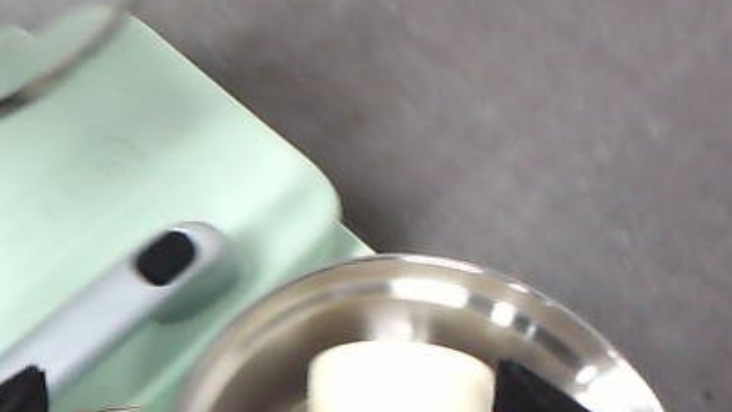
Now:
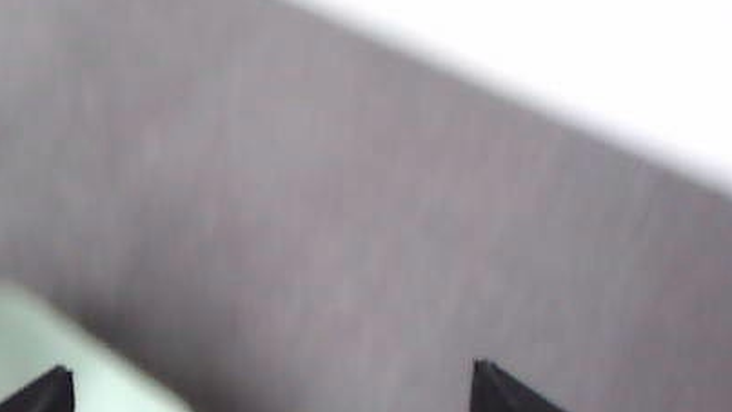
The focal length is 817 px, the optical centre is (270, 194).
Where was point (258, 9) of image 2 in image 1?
out of view
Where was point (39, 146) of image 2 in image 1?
out of view
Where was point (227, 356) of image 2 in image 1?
[349, 149]
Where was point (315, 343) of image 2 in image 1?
[450, 153]
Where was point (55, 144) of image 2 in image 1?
out of view
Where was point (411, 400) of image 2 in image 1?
[554, 230]
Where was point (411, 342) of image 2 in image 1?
[560, 170]
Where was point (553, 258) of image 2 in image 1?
out of view
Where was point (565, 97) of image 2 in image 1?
out of view
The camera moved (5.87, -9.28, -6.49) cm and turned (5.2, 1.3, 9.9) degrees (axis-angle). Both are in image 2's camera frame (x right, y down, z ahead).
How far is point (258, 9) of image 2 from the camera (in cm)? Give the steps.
Same point in image 1: out of view, so can't triangulate
Depth by eye ≈ 70.2 cm
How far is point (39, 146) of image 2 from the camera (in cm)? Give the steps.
Same point in image 1: out of view, so can't triangulate
Depth by eye ≈ 62.3 cm
